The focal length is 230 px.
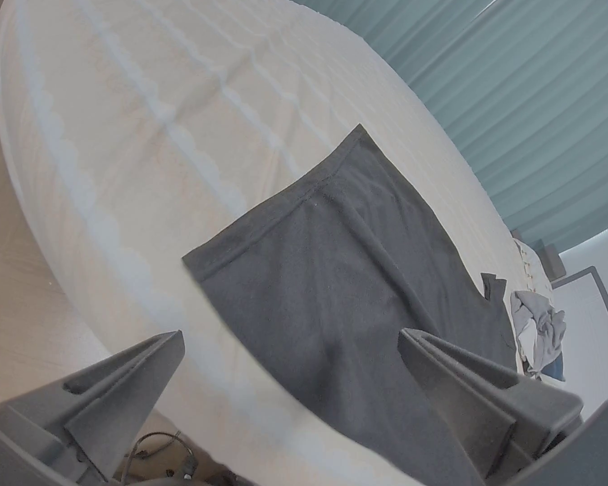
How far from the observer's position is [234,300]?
0.395 feet

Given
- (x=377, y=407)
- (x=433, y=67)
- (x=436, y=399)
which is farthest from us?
(x=433, y=67)

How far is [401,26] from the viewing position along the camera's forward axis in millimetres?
1059

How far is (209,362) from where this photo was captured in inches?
4.25

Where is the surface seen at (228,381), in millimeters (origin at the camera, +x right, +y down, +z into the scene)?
(-38, 73, 110)

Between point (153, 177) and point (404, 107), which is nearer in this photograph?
point (153, 177)

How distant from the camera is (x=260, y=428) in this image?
0.110 meters

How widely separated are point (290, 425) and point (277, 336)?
5.5cm

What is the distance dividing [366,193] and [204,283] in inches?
7.26

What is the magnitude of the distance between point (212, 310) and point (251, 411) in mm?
60

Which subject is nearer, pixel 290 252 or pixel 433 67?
pixel 290 252

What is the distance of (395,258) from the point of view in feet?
0.729

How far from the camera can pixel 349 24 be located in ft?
3.916

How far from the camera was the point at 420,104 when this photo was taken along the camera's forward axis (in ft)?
3.138

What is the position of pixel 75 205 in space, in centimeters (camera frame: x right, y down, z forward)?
(-12.5, -1.8, 9.3)

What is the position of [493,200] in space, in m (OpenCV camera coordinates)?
(1.338, -0.269, 1.380)

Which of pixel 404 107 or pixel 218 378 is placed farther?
pixel 404 107

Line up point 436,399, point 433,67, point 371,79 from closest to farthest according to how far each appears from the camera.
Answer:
1. point 436,399
2. point 371,79
3. point 433,67

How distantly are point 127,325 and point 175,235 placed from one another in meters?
0.055

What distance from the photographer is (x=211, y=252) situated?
0.126m

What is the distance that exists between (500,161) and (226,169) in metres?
1.770

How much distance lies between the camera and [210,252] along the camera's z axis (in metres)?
0.125

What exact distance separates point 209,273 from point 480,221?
803 millimetres
